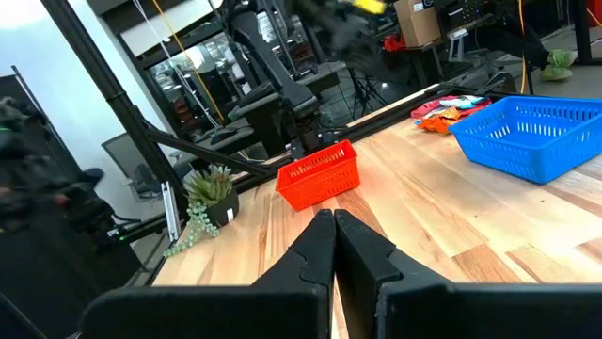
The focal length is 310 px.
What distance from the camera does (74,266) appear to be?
2.238 metres

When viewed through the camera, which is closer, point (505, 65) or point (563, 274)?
point (563, 274)

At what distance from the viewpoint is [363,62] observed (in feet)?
1.606

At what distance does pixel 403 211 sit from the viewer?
42.0cm

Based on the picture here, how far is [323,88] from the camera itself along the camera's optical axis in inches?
45.85

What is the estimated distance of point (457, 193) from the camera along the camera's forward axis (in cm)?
40.4

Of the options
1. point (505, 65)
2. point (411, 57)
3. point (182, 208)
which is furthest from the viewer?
point (505, 65)

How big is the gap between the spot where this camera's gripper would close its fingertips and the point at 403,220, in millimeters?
319

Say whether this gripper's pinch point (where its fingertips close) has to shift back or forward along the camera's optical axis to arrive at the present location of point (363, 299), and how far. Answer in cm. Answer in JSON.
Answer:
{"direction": "back", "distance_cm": 4.0}

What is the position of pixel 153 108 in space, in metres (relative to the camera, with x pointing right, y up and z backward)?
(-1.793, 0.710, -3.541)

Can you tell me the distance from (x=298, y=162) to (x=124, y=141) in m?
3.083

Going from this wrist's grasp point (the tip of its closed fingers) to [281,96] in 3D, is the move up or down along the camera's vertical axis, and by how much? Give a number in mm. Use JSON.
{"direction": "up", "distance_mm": 188}

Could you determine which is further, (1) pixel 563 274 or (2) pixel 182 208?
(2) pixel 182 208

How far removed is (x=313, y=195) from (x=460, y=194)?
0.239 meters

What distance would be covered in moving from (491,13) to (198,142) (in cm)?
217.8

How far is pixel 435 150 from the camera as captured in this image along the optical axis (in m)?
0.535

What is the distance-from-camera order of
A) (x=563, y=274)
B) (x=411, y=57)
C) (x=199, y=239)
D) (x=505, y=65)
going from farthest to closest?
(x=505, y=65) > (x=411, y=57) > (x=199, y=239) > (x=563, y=274)

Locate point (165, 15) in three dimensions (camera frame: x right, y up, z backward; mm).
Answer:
(-1561, 1685, -3314)

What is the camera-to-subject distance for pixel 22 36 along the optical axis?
2.507 m

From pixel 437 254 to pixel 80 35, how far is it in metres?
0.756

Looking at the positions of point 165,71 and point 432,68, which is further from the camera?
point 165,71

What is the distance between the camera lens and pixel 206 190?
59.5 centimetres

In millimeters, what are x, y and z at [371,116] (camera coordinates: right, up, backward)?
(187, 157, -901)

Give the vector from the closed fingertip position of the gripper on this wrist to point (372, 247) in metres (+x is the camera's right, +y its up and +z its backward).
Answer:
(0.006, -0.001, 0.034)

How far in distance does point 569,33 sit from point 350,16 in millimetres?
4194

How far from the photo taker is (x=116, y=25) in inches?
131.28

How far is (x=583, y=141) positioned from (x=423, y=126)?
0.314 metres
